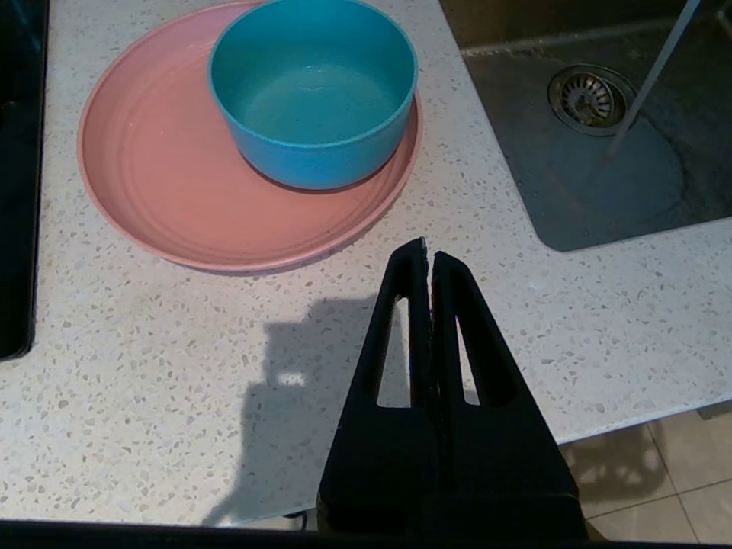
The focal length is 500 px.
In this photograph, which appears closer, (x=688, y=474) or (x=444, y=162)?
(x=444, y=162)

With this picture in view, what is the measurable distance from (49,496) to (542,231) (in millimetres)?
298

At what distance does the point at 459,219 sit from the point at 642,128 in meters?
0.454

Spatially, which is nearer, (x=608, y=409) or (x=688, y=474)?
(x=608, y=409)

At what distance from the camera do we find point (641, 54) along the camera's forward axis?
664 millimetres

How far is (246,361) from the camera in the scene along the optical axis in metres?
0.261

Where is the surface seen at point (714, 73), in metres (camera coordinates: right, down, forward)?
(0.463, -0.267, 0.647)

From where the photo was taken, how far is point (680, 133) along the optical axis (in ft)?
1.995

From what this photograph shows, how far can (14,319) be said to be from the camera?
10.58 inches

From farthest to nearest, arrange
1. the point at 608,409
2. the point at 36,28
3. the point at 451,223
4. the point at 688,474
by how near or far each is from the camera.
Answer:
1. the point at 688,474
2. the point at 36,28
3. the point at 451,223
4. the point at 608,409

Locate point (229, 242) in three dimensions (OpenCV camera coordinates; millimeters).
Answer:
(-77, -18, 287)

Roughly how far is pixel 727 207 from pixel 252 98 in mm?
549

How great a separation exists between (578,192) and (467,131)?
30.5 cm

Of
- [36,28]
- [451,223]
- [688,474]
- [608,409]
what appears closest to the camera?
[608,409]

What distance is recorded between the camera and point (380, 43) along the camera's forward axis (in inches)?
11.70

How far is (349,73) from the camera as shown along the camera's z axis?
32.2 cm

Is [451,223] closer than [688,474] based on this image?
Yes

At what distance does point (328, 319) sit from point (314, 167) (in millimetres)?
81

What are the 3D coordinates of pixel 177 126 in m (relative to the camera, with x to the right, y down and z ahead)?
(-0.119, -0.093, 0.319)

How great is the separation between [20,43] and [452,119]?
1.003 feet

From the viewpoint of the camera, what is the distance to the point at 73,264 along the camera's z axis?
288 millimetres

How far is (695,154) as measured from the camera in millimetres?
595

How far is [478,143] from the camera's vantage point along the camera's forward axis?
32.4 cm
